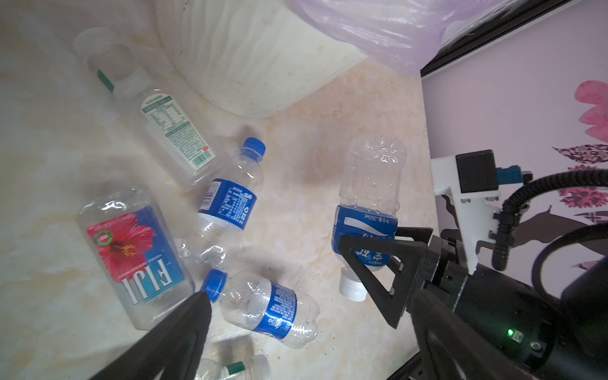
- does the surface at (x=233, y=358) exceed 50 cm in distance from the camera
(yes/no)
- No.
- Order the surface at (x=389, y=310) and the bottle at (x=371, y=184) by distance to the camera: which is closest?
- The surface at (x=389, y=310) is closer to the camera.
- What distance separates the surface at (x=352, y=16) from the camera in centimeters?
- The depth is 12.5 cm.
